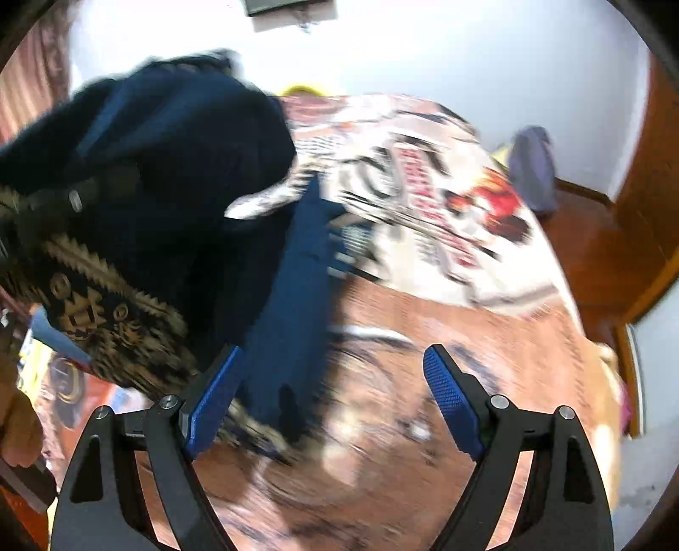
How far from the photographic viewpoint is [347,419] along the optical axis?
0.590 feet

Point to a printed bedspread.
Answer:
(425, 191)

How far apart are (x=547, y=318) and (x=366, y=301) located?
20.4 centimetres

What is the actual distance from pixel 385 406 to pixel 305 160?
44.6 centimetres

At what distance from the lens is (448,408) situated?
0.082m

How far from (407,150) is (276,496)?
1.570 feet

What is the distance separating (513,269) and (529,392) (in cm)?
16.9

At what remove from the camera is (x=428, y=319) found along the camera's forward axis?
230mm

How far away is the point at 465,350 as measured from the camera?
8.25 inches

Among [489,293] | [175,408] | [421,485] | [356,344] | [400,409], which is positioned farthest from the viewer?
[489,293]

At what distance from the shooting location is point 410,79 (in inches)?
36.73

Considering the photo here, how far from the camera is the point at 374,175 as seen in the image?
376mm

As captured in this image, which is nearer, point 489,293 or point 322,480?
point 322,480

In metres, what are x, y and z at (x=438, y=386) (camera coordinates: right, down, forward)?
(0.044, 0.044, 0.095)

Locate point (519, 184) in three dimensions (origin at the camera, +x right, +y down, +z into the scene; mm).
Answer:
(905, -459, 956)

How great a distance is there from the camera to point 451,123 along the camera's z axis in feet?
1.541

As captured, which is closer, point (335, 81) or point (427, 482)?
point (427, 482)

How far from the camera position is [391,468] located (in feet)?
0.493
